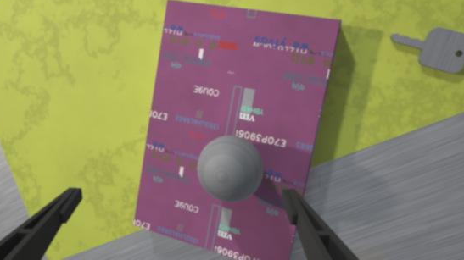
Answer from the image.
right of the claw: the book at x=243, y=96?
yes
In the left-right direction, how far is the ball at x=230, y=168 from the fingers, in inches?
right by 0.9 in
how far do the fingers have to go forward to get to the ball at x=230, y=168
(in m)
approximately 0.068 m
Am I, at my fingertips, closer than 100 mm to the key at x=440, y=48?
no
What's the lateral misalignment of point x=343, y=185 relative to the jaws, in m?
right by 0.105 m
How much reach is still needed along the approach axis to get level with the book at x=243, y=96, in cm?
approximately 11.5 cm
